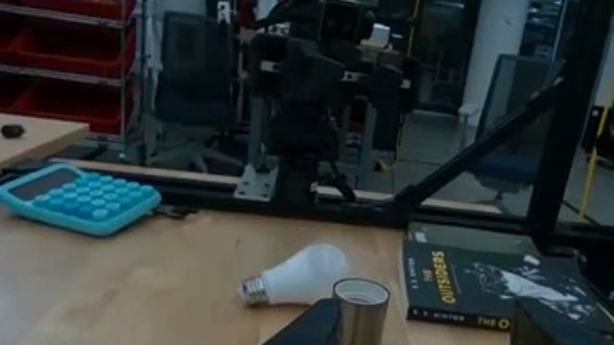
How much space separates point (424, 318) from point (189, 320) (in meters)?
0.212

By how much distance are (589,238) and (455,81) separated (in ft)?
12.125

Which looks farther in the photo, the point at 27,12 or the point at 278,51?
the point at 27,12

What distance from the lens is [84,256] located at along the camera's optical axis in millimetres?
562

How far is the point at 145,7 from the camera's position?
3045 millimetres

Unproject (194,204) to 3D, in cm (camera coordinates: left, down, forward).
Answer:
(14.5, 4.4, 74.0)

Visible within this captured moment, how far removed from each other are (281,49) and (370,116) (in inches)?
5.26

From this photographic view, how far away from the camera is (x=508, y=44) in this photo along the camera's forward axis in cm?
422.8

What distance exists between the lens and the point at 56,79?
9.199 ft

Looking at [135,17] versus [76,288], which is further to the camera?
[135,17]

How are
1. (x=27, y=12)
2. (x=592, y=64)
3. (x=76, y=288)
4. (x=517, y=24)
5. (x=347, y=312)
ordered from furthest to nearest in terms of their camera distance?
(x=517, y=24), (x=27, y=12), (x=592, y=64), (x=76, y=288), (x=347, y=312)

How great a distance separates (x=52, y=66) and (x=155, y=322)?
8.503 ft

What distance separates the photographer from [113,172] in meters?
0.815

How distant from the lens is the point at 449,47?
167.39 inches

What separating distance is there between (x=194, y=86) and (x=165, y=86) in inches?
6.18

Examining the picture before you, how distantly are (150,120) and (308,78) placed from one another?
108.42 inches

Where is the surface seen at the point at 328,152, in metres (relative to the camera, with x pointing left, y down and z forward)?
(-0.030, -0.025, 0.716)

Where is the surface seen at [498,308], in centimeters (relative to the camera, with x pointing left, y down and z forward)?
(-18.6, 13.2, 50.1)

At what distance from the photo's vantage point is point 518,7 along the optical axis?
4208 millimetres

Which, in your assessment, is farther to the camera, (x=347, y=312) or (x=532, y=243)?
(x=532, y=243)

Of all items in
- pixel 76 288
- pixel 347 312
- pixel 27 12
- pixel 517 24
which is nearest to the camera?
pixel 347 312

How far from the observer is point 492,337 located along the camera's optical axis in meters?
0.479

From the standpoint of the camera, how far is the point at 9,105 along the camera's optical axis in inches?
110.11
